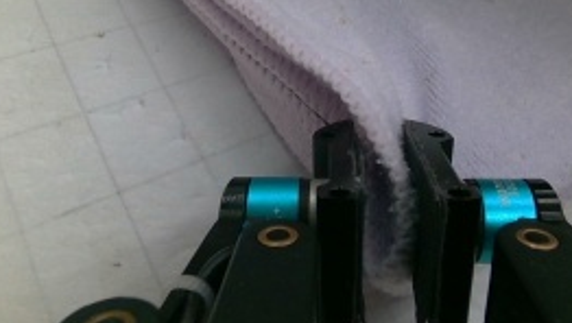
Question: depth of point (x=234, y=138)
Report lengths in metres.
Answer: The depth is 0.119 m.

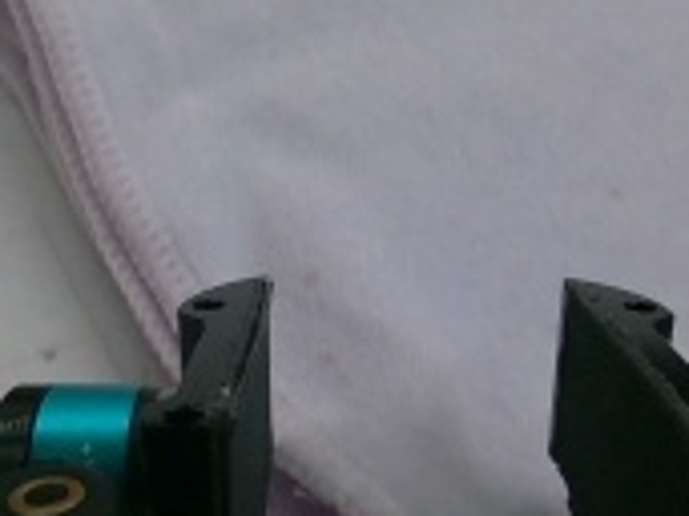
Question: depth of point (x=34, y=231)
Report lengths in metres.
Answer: The depth is 0.147 m.

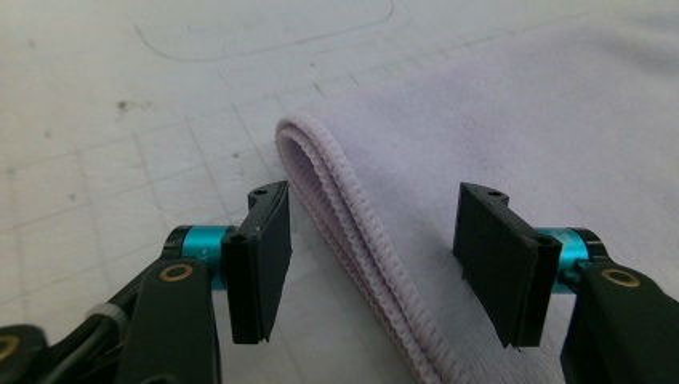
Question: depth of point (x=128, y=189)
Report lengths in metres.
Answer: The depth is 0.117 m.

